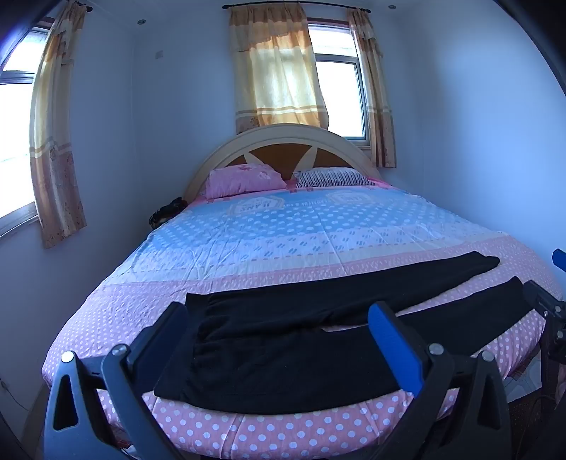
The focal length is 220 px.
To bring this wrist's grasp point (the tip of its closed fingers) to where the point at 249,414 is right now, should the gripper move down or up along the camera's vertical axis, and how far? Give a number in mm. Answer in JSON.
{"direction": "down", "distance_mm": 194}

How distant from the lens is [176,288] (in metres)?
0.525

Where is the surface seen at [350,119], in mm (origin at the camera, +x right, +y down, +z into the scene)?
(757, -1237, 1855)

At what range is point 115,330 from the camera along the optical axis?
0.363 m

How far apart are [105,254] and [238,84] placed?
183.0 centimetres

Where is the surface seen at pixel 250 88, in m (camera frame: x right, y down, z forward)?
(-0.229, -1.388, 1.600)

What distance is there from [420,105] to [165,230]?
259.6 centimetres

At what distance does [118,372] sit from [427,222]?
1.012m

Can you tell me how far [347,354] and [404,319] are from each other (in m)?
0.131

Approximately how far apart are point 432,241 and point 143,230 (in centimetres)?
224.9

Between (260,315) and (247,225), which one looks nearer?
(260,315)

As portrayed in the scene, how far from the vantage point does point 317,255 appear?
24.33 inches

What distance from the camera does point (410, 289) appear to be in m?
0.389

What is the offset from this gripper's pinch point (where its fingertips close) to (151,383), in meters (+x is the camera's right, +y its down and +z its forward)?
(-0.050, 0.023, -0.068)

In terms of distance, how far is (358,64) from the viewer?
1541 mm

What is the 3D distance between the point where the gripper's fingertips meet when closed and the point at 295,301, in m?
0.310

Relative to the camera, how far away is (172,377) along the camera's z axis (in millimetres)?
258

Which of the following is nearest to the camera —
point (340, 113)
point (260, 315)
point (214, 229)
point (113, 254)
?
point (260, 315)

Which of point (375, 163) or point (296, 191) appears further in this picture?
point (375, 163)

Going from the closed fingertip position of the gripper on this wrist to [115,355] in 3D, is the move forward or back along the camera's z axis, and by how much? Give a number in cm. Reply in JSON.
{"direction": "back", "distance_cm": 7.3}

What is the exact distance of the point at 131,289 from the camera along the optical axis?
1.694 feet

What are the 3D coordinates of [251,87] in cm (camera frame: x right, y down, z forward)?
(-22.6, -140.2, 159.4)

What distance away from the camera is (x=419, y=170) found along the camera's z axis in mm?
1886

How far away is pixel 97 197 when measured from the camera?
3.959ft

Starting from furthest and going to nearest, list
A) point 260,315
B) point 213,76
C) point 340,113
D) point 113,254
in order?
point 340,113 → point 213,76 → point 113,254 → point 260,315

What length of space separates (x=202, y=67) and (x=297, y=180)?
1493mm
